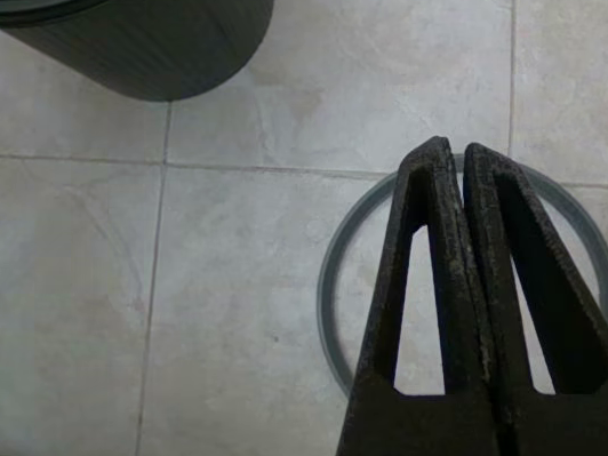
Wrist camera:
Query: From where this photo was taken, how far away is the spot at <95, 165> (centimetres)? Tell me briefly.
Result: Around 67.9cm.
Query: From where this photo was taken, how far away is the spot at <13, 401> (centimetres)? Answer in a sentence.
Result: The camera is 66.3cm from the spot at <13, 401>.
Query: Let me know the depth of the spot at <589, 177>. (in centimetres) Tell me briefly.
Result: Somewhere near 61.5cm.
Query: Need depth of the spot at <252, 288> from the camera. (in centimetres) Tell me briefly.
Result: 64.7cm.
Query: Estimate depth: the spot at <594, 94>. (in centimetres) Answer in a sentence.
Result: The depth is 62.0cm.
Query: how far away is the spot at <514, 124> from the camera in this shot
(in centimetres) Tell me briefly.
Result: 62.8cm, roughly.
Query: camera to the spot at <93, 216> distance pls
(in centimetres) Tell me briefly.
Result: About 67.3cm.
